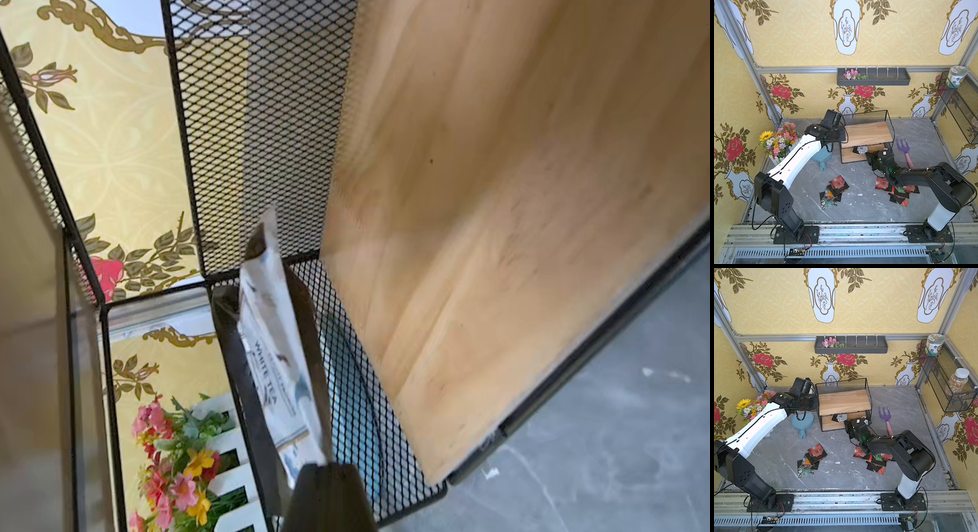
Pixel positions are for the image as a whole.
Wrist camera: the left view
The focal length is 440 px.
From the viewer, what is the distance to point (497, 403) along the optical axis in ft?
0.572

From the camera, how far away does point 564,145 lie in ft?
0.403

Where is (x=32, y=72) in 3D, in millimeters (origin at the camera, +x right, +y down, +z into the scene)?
(-299, -167, 378)

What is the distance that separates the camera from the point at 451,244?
17.6 cm

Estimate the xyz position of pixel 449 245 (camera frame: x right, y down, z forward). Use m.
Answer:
(0.036, -0.008, 0.178)

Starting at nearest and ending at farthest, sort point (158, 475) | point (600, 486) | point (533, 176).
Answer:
point (533, 176) → point (600, 486) → point (158, 475)

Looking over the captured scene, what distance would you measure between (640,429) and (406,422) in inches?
5.11

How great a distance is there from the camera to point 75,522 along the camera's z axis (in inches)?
5.81

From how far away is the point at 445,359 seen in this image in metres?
0.199

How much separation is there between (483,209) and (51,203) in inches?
7.26

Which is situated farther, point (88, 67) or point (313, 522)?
point (88, 67)

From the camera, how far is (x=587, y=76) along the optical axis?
0.112 m

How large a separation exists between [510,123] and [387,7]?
7.7 cm

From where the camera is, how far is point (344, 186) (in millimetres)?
255

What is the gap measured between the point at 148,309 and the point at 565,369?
718 millimetres

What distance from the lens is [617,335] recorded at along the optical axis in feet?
0.448

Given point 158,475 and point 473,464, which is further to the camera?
point 158,475
